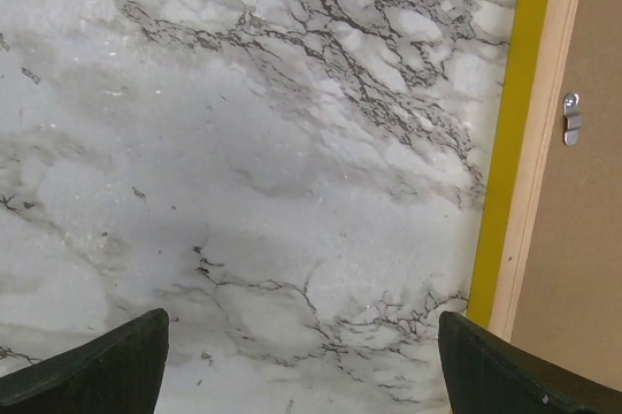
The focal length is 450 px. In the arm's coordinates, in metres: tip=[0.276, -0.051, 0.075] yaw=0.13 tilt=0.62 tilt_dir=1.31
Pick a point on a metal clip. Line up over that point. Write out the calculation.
Metal clip: pixel (574, 120)
Where the gripper would land: (272, 264)
Offset right in the picture ≈ 0.147 m
Offset up in the picture ≈ 0.065 m
Picture right, in the arm's axes = (cos(yaw), sin(yaw)) = (cos(0.13), sin(0.13)) = (0.992, 0.130)
Picture up, in the arm's axes = (-sin(yaw), cos(yaw)) = (-0.130, 0.992)
Move = offset right × picture right + offset up × picture up = 0.147 × (0.992, 0.130) + 0.065 × (-0.130, 0.992) = (0.137, 0.084) m
New position = tip + move = (0.276, -0.051) + (0.137, 0.084) = (0.413, 0.033) m
Length of the move = √(0.137² + 0.084²) = 0.161 m
Lined up before the move (within 0.02 m)? 0.161 ≥ 0.02, so no
